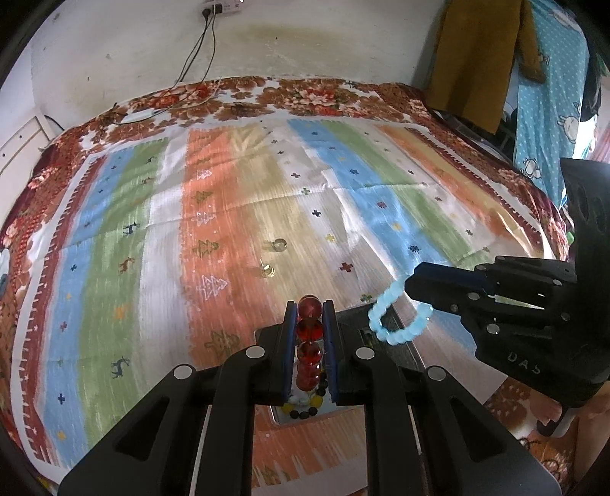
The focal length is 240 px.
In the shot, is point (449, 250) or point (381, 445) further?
point (449, 250)

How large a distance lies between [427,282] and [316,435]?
0.18 meters

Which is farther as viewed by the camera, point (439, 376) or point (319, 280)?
point (319, 280)

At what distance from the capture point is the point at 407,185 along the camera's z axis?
519 mm

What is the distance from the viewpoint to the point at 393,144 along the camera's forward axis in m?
0.68

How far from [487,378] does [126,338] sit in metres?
0.49

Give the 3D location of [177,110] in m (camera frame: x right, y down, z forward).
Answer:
(-0.492, -0.531, 0.658)

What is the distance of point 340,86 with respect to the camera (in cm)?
90.3

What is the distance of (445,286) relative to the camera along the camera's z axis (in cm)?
12.3

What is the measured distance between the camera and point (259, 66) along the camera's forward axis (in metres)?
0.79

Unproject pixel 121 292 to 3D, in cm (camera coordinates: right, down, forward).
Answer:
(-26.9, 5.7, 25.3)

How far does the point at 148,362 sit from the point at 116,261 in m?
0.18

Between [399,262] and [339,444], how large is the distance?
277mm

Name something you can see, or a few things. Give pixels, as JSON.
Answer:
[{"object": "red bracelet", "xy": [309, 330]}]

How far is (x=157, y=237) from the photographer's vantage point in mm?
326

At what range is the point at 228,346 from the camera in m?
0.24

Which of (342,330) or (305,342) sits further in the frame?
(305,342)

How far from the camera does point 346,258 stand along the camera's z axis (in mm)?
351
